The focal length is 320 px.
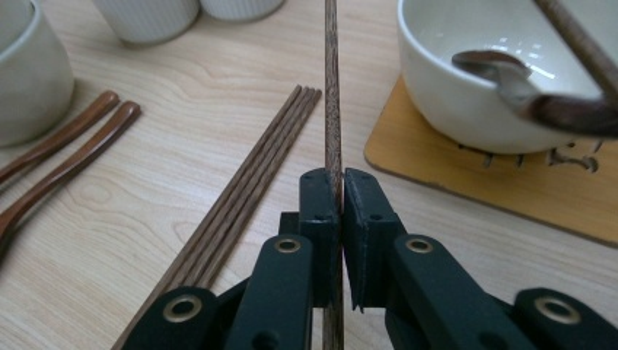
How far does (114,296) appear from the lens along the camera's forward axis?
0.165 metres

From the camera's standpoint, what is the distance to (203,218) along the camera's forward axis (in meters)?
0.183

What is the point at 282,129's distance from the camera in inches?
8.19

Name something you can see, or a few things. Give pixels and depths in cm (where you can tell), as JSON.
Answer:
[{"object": "brown spoon", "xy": [503, 69]}, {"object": "single dark wooden chopstick", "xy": [333, 102]}, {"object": "wooden coaster", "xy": [510, 193], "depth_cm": 16.5}]

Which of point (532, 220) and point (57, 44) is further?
point (57, 44)

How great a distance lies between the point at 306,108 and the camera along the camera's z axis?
0.216 meters

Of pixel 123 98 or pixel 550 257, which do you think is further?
pixel 123 98

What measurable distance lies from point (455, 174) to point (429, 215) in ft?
0.094

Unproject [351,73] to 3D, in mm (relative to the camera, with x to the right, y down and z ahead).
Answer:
(33, -75, 235)

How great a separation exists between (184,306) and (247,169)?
13.9 centimetres

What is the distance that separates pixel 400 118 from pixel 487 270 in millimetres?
100

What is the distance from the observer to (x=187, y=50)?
10.90 inches

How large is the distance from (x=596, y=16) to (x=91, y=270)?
0.305m

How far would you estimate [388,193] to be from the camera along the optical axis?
0.583 feet

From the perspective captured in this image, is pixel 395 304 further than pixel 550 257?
No

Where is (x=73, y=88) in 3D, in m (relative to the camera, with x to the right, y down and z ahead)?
(-0.187, -0.069, 0.250)

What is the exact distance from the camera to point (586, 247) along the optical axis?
0.149 meters

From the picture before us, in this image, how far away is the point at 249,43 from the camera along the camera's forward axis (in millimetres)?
271
